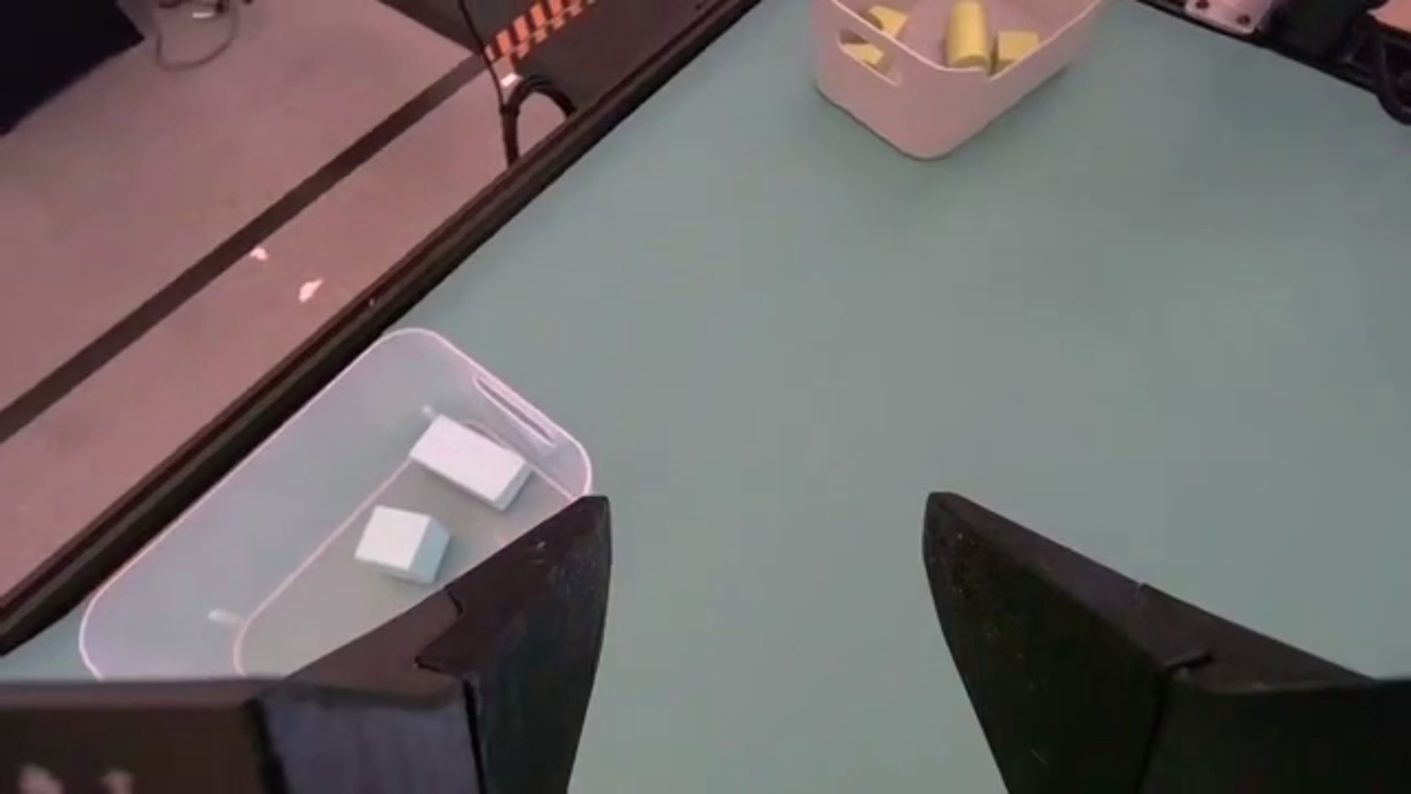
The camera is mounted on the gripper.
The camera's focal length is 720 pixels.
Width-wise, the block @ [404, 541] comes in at 1.6 inches.
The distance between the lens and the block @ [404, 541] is 14.1 inches.
